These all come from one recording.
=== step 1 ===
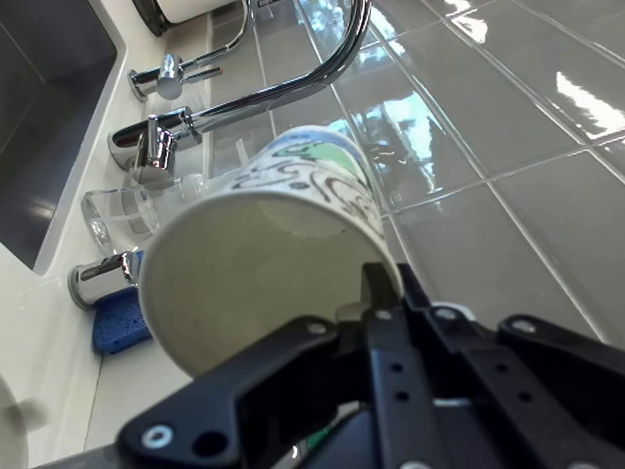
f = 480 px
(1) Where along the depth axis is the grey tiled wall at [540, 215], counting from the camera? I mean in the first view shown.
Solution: About 44.2 cm
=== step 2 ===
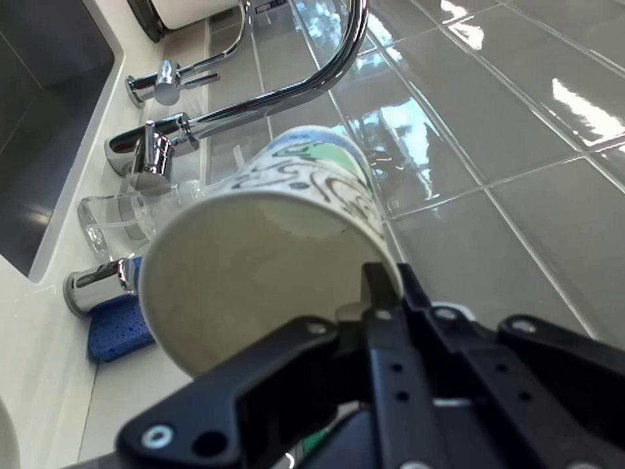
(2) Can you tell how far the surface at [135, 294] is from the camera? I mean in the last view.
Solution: About 44.8 cm
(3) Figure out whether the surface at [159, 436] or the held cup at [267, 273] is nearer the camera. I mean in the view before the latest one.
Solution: The surface at [159, 436]
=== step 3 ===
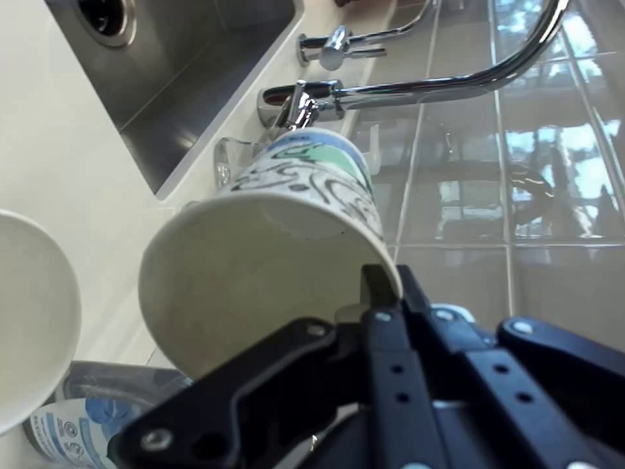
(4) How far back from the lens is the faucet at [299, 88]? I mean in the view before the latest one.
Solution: About 63.4 cm
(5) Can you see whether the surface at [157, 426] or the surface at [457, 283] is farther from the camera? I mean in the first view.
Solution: The surface at [457, 283]
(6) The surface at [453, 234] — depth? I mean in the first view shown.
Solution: About 45.4 cm
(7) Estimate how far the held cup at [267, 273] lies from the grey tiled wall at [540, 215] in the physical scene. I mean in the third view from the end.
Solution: About 32.7 cm
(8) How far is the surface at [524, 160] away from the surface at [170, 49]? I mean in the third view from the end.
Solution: About 76.1 cm
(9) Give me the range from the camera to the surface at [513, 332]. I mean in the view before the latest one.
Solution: About 11.8 cm
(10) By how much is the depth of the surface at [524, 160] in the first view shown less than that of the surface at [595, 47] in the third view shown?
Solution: 20.8 cm
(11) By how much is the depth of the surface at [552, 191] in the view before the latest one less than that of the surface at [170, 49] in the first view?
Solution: 51.0 cm
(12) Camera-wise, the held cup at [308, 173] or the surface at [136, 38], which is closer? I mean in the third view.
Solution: The held cup at [308, 173]
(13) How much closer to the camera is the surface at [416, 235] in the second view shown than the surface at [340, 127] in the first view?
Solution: 16.6 cm
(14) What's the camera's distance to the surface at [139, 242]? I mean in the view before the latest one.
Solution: About 52.3 cm
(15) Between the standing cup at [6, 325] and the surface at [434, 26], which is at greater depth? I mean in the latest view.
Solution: The surface at [434, 26]
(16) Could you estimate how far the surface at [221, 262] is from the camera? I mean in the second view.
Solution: About 19.6 cm
